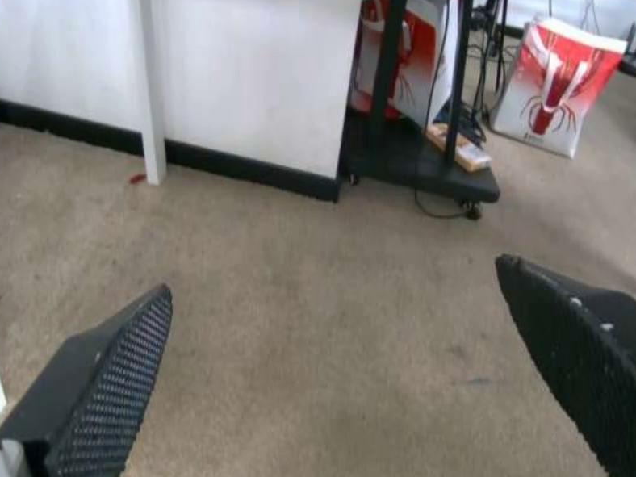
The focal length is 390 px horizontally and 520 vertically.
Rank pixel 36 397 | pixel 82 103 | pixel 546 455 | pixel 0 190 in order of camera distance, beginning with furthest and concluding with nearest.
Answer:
pixel 82 103
pixel 0 190
pixel 546 455
pixel 36 397

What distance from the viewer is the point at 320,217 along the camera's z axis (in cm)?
91.5

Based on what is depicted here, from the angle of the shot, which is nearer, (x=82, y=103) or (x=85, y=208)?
(x=85, y=208)

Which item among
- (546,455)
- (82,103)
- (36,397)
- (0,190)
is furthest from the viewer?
(82,103)

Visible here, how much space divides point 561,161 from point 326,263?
102.3 centimetres

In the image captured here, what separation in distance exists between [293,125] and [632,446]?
857mm

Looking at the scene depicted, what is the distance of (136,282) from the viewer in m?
0.689

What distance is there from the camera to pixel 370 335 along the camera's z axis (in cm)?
70.5

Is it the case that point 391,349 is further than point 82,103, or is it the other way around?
point 82,103

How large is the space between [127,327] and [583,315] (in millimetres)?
104

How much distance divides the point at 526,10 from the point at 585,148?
1.351 meters

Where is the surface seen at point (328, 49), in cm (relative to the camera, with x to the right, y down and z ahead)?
(2.3, -29.2, 81.8)

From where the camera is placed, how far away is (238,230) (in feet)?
2.733

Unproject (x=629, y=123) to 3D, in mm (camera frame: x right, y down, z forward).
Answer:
(1384, -385, 1809)

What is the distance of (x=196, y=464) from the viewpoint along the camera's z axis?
1.636 feet

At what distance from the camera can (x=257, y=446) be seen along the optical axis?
531 millimetres

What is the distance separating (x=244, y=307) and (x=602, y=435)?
644 millimetres

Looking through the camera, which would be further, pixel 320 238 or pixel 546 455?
pixel 320 238

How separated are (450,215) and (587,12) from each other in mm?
2235

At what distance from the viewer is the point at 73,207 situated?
793 millimetres

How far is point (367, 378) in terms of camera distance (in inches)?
25.25

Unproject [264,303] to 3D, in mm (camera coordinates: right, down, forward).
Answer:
(-97, 89, 710)

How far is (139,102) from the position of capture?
80.8cm
